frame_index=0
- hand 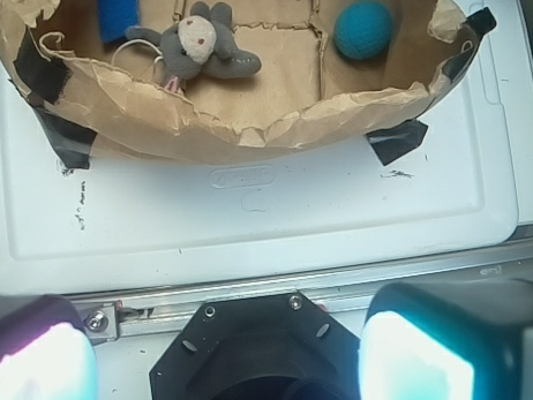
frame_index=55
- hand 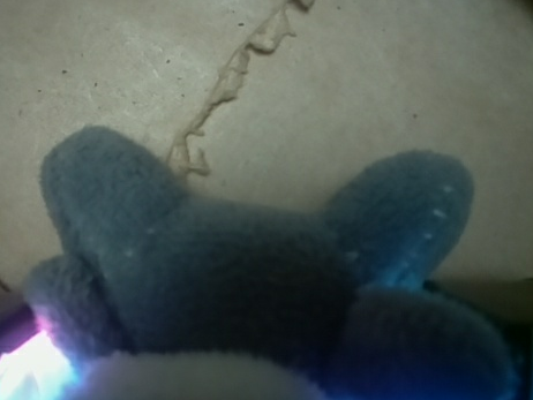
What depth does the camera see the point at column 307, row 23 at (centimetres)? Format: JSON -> {"value_cm": 6.7}
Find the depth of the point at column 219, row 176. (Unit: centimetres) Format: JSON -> {"value_cm": 6.4}
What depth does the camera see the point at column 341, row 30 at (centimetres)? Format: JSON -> {"value_cm": 6.8}
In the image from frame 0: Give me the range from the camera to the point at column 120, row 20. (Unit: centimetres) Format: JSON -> {"value_cm": 25.4}
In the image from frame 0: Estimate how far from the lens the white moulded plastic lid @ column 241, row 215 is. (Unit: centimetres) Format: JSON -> {"value_cm": 28.1}
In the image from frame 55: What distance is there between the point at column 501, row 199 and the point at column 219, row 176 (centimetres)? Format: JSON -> {"value_cm": 5.1}
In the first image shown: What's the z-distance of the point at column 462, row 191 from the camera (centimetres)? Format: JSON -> {"value_cm": 29.7}
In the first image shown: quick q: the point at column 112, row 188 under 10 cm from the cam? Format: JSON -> {"value": false}
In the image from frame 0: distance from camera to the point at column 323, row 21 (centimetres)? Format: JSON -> {"value_cm": 28.9}
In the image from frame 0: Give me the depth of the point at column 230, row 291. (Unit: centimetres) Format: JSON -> {"value_cm": 27.8}
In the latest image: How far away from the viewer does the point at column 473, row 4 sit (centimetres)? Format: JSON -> {"value_cm": 7.2}
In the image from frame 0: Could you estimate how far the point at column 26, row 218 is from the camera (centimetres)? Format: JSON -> {"value_cm": 26.4}
